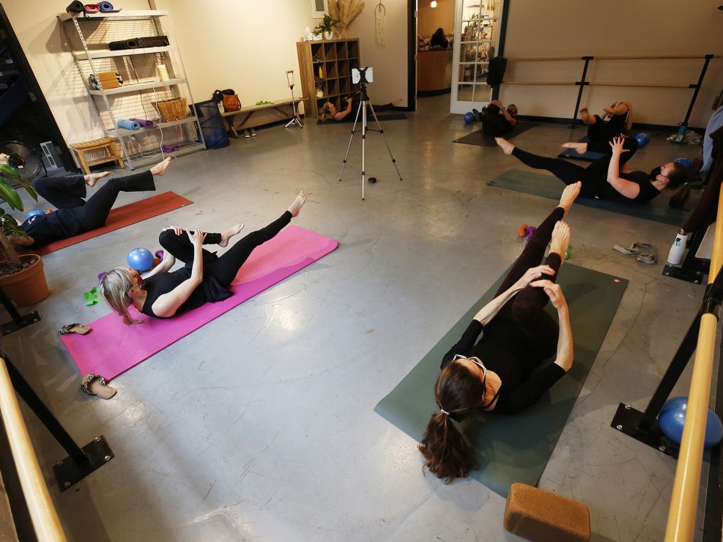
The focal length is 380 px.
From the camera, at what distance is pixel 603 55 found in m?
5.88

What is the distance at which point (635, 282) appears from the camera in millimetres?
2737

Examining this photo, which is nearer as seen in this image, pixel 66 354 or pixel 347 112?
pixel 66 354

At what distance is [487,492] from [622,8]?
694 cm

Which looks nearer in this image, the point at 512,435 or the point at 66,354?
the point at 512,435

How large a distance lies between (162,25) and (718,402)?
25.9 feet

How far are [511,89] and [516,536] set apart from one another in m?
7.36

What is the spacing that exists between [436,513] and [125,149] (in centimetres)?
642

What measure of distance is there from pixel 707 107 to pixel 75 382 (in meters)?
7.85

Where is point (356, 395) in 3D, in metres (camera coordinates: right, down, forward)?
(-0.03, 0.67, 2.05)

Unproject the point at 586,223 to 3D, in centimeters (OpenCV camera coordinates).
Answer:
(210, -45, 358)

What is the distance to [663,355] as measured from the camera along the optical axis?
2.16m

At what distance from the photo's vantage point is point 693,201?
382cm

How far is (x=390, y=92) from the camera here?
339 inches

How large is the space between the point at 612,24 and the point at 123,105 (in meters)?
7.52

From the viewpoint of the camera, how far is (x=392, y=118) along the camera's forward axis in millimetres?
7877

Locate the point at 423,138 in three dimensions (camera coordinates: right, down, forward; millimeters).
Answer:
(1041, -2218, 6399)

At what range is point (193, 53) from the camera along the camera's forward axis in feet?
21.4

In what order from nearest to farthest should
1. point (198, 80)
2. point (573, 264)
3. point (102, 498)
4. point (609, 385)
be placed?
point (102, 498) → point (609, 385) → point (573, 264) → point (198, 80)

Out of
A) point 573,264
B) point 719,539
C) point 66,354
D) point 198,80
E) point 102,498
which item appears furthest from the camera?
point 198,80

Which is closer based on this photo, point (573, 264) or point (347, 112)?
point (573, 264)

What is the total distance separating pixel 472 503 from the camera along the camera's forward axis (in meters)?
1.57

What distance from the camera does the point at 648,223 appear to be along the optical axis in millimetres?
3492
